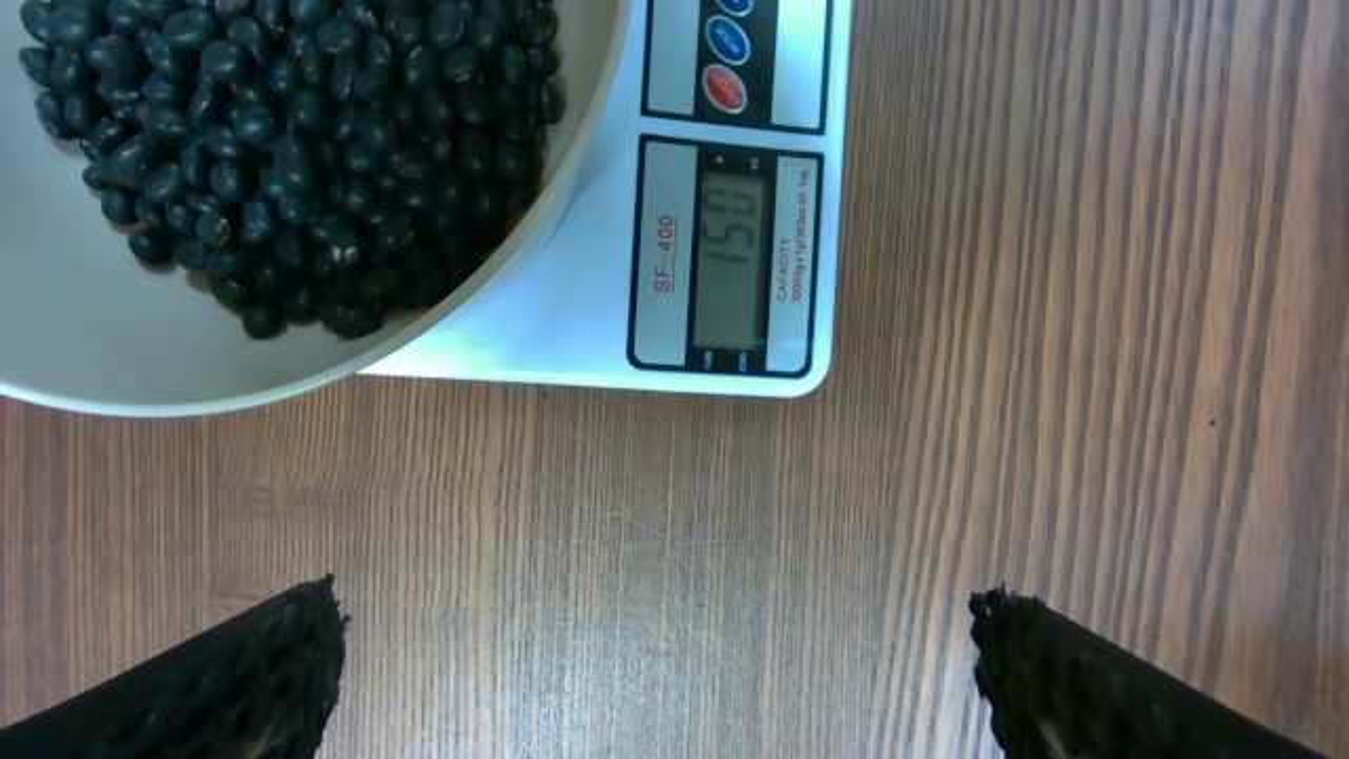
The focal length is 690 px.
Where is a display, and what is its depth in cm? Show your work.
Pixel: (728, 308)
Edges: (726, 347), (735, 175)
Apparent size = √((735 − 726)² + (347 − 175)²) = 172 px
Physical size ≈ 5.1 cm
Depth = focal length × physical size ÷ apparent size = 690 × 5.1 ÷ 172 = 20.5 cm
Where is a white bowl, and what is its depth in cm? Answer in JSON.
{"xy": [123, 346], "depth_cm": 14.5}
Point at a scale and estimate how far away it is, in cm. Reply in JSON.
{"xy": [671, 294], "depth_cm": 19.9}
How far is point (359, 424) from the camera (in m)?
0.216
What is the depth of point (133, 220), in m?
0.170
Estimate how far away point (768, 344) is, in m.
0.203
